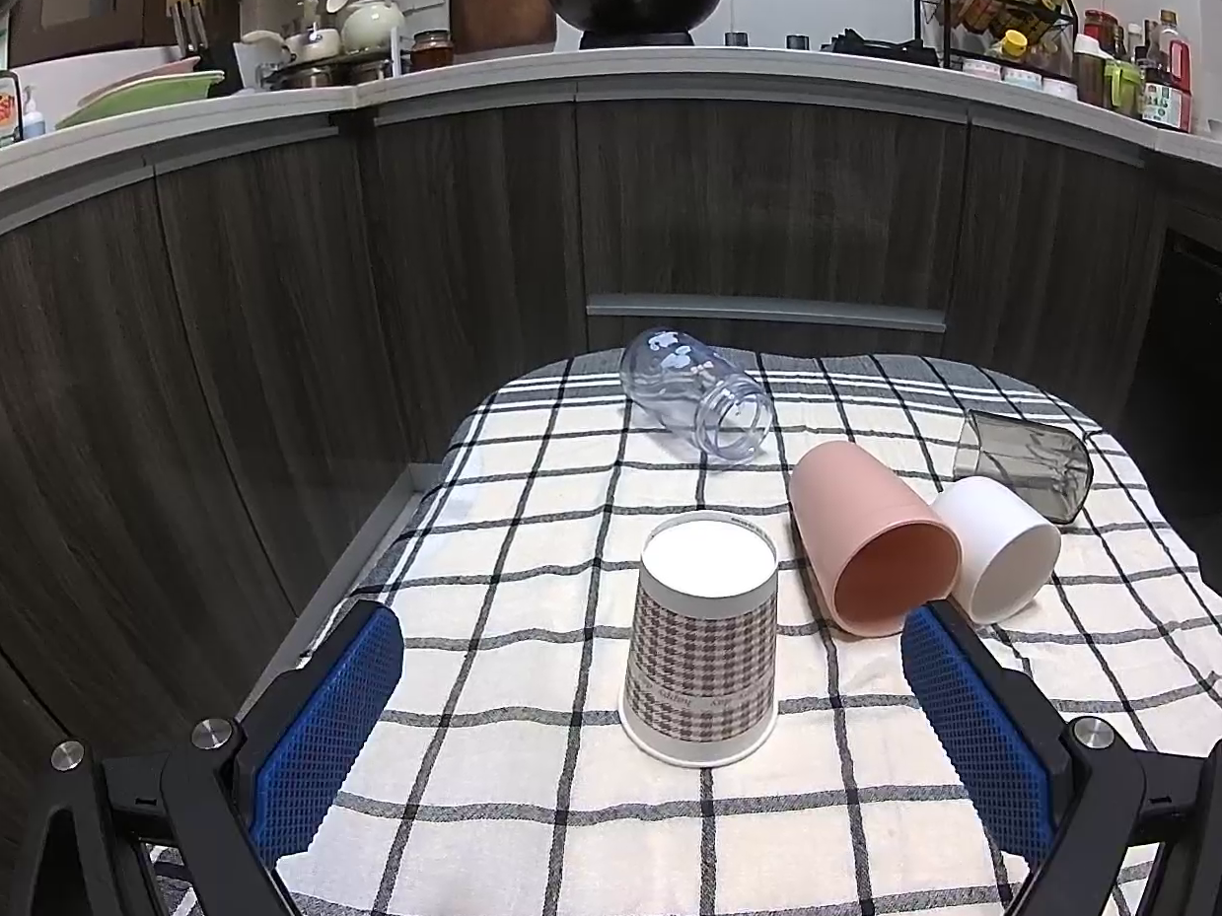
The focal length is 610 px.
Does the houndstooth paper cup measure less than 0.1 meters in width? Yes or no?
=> yes
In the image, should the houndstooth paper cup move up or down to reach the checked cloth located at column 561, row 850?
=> down
